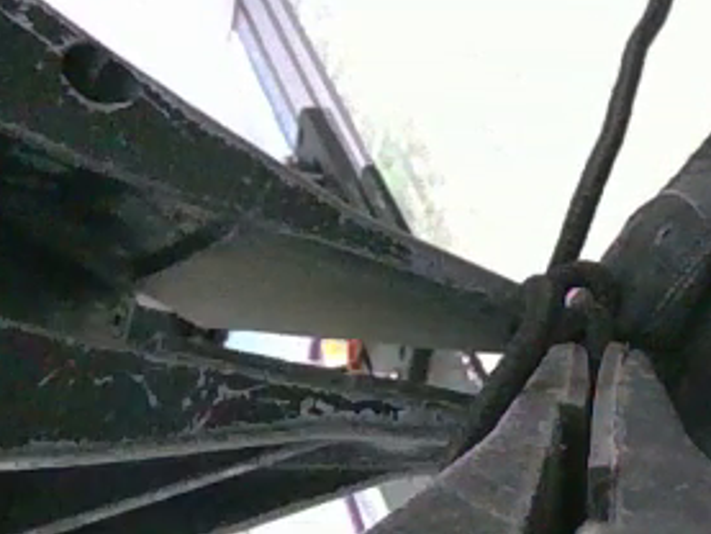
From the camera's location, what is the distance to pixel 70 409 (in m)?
0.140

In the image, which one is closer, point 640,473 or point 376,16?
point 640,473

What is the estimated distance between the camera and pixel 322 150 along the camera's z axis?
616mm

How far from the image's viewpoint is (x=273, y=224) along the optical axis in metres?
0.154

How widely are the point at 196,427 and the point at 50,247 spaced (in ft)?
0.115

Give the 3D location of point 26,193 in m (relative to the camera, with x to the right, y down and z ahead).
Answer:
(-0.039, -0.009, 0.152)

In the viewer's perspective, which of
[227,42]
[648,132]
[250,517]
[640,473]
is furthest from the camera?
[227,42]

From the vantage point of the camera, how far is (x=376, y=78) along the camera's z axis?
0.559 meters

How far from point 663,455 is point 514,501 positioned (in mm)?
16

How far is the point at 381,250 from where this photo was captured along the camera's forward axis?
15.9cm

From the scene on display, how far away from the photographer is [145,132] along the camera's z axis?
14.9 cm

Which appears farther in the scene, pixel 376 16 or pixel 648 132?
pixel 376 16

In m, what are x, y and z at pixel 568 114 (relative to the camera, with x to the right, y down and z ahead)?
(0.072, -0.052, 0.375)

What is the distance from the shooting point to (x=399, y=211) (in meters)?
0.539

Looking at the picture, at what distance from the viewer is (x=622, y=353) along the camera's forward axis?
0.132m

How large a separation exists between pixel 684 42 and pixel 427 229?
0.708 ft

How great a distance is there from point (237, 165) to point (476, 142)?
0.997ft

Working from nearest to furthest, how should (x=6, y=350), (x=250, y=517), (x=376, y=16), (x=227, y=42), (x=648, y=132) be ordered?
1. (x=6, y=350)
2. (x=250, y=517)
3. (x=648, y=132)
4. (x=376, y=16)
5. (x=227, y=42)

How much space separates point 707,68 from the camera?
0.966 feet

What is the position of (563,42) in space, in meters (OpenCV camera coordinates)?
(0.070, -0.077, 0.374)

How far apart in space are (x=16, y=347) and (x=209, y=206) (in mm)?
28

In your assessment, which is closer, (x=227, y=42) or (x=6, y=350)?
(x=6, y=350)
